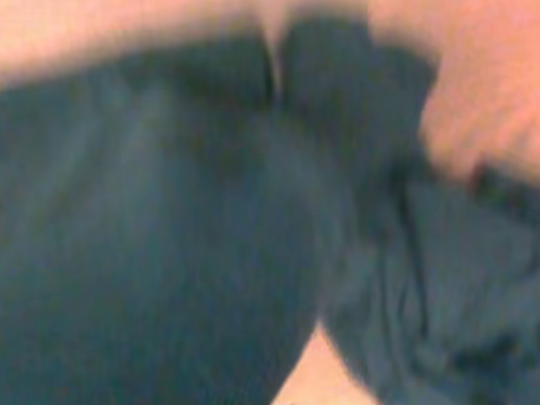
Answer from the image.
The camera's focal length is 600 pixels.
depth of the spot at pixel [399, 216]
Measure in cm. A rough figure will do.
about 38 centimetres
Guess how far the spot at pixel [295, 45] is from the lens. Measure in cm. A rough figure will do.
about 42 centimetres
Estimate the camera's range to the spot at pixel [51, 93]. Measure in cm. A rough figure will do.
about 45 centimetres
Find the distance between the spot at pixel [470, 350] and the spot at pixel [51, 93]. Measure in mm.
about 341 millimetres
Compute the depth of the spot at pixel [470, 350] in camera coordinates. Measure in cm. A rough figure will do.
about 35 centimetres
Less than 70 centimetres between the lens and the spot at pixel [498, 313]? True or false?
true
